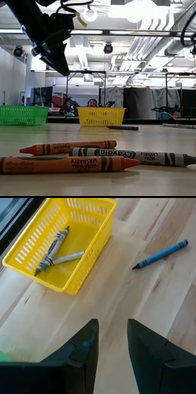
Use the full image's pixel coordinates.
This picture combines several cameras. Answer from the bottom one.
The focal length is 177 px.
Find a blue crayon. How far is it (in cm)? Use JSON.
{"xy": [159, 254], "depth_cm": 26.2}
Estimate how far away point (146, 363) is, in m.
0.074
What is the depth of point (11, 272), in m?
0.313
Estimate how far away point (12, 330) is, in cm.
27.3
